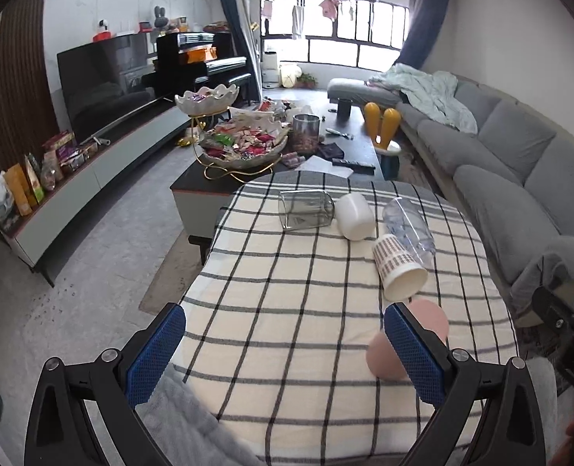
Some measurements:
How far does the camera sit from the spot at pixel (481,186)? about 816mm
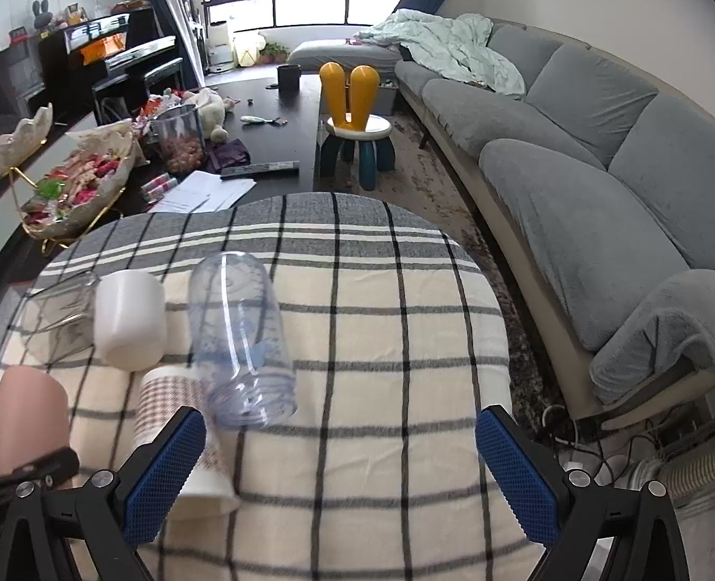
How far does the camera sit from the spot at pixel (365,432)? about 220mm
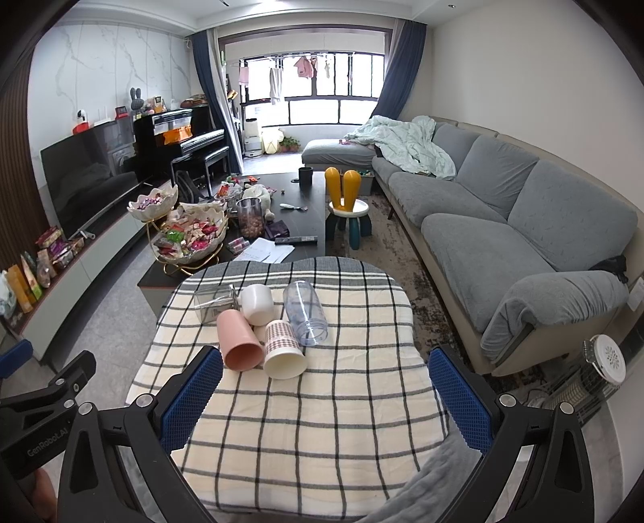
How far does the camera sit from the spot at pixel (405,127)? about 2207mm
